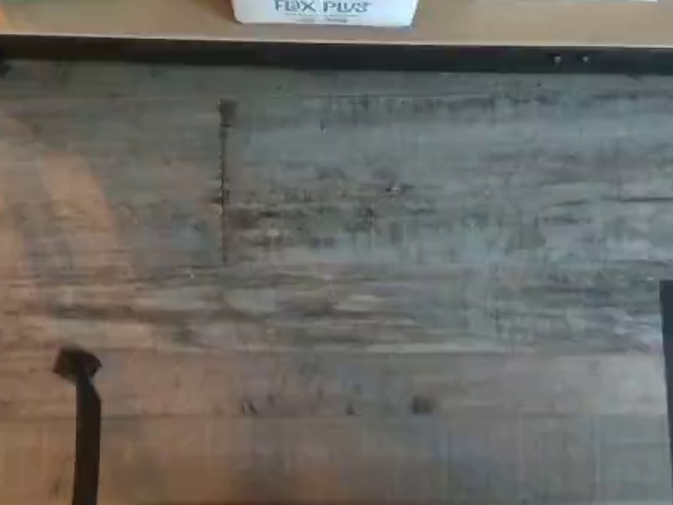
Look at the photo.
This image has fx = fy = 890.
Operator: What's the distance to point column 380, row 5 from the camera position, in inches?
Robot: 23.5
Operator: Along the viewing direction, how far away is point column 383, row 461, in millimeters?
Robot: 700
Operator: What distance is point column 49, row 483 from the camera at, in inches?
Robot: 27.3
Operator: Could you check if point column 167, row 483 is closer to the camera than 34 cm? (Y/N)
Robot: N.
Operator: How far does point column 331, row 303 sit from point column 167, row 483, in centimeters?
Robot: 19.0
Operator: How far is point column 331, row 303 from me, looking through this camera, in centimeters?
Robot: 70.8
